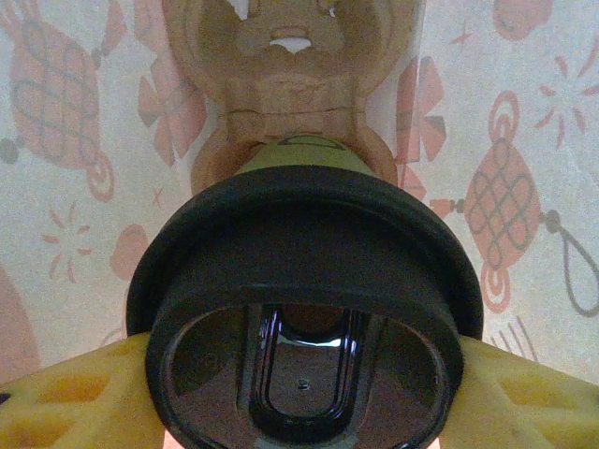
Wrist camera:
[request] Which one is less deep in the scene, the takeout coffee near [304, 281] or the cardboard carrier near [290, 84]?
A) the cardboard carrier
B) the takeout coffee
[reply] B) the takeout coffee
